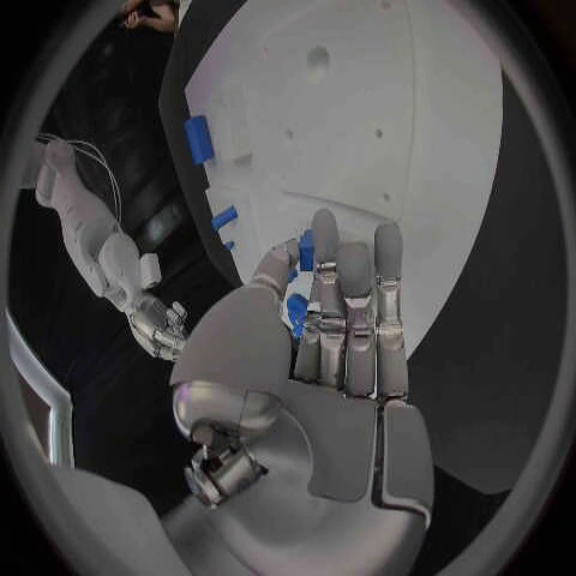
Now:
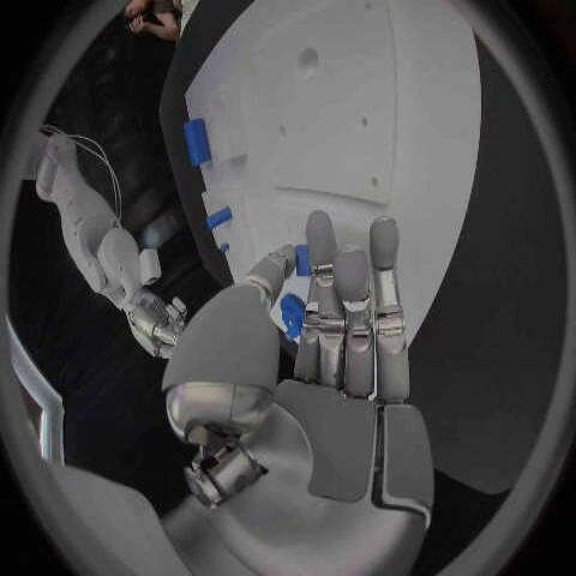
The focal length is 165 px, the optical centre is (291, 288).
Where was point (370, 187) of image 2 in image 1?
[382, 202]
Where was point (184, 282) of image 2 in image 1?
[188, 274]
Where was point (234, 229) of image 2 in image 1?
[240, 228]
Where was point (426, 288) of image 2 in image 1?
[432, 301]
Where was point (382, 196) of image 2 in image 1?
[394, 211]
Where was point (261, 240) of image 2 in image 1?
[267, 241]
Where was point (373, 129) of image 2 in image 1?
[388, 141]
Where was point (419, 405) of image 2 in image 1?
[419, 405]
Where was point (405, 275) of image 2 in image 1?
[412, 287]
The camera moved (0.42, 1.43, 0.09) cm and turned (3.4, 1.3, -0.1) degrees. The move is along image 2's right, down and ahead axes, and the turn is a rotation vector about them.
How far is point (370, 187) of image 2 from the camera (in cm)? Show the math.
Same point in image 1: (382, 202)
Lens distortion: too large to triangulate
Depth by eye ~ 9.3 cm
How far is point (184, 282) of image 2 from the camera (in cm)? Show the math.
Same point in image 1: (188, 274)
Lens distortion: too large to triangulate
Depth by eye ~ 105.9 cm
